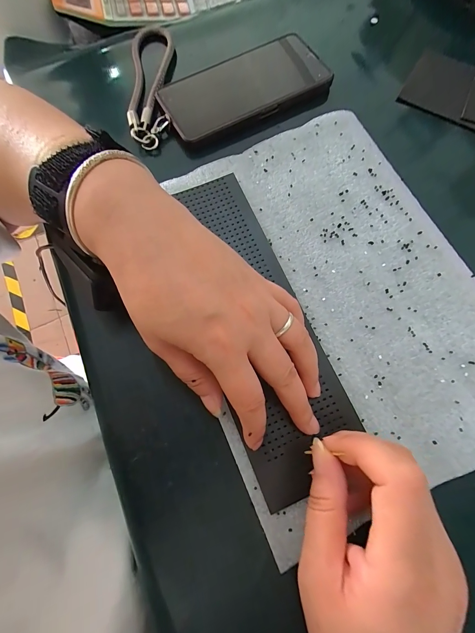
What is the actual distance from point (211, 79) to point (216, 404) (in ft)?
1.092

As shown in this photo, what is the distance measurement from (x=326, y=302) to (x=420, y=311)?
0.237 feet

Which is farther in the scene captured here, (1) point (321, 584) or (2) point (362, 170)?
(2) point (362, 170)

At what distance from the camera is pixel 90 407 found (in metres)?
0.236

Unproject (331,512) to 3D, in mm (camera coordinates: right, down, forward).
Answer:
(48, 101, 144)

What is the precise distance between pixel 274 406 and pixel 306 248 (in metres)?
0.131

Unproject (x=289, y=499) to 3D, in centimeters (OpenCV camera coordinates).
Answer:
(3.4, 12.0, 18.3)

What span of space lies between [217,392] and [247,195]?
17.6 centimetres

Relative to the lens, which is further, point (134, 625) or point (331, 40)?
point (331, 40)

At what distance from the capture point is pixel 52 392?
0.211 meters

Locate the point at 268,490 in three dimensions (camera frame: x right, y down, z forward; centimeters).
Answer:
(2.1, 11.6, 18.6)

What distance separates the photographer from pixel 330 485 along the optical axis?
15.0 cm

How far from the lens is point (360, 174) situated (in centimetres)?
25.0

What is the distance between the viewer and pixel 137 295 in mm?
148

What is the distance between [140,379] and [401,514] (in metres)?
0.217

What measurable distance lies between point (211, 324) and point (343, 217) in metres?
0.169

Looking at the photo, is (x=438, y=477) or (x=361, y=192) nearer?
(x=438, y=477)

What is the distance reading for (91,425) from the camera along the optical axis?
22.8 cm

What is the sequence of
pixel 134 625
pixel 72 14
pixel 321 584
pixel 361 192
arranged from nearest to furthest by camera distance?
pixel 321 584, pixel 134 625, pixel 361 192, pixel 72 14

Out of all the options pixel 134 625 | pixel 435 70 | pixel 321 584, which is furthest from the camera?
pixel 435 70

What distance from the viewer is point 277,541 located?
0.179 metres

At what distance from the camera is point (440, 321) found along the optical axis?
215 mm

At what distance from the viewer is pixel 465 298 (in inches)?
8.54
